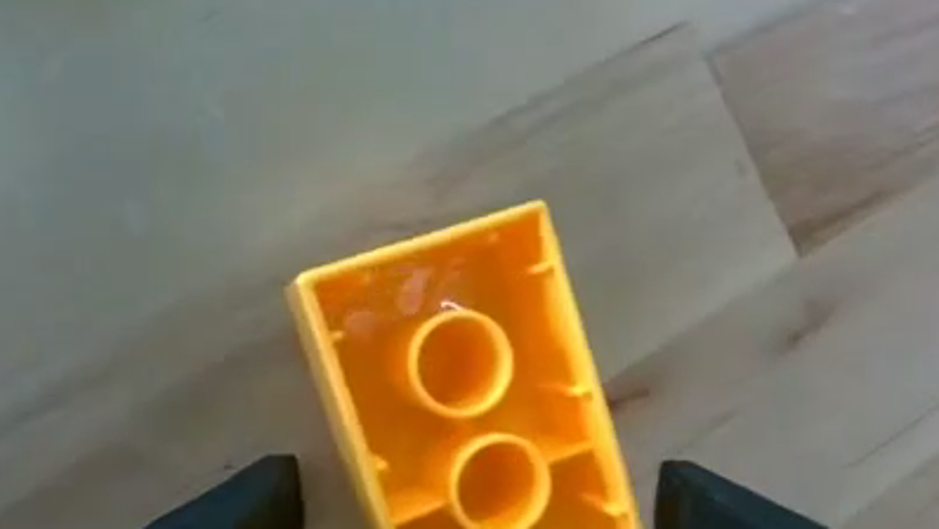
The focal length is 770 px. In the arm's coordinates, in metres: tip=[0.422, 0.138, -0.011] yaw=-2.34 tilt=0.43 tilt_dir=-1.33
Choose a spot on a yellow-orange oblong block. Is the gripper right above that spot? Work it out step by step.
Yellow-orange oblong block: at (489, 513)
Going straight down, the gripper lands at: (488, 499)
Offset right in the picture: about -0.005 m
Offset up in the picture: about 0.001 m
Picture right, in the arm's axes = (cos(yaw), sin(yaw)) = (cos(-2.34), sin(-2.34)) = (-0.696, -0.718)
Picture up, in the arm's axes = (-sin(yaw), cos(yaw)) = (0.718, -0.696)
Move = offset right * picture right + offset up * picture up = -0.005 * (-0.696, -0.718) + 0.001 * (0.718, -0.696) = (0.004, 0.003) m
Goal = tip + move = (0.422, 0.138) + (0.004, 0.003) = (0.426, 0.141) m
Length of the move = sqrt(0.004^2 + 0.003^2) = 0.005 m
Lined up (within 0.02 m)? 0.005 < 0.02, so yes
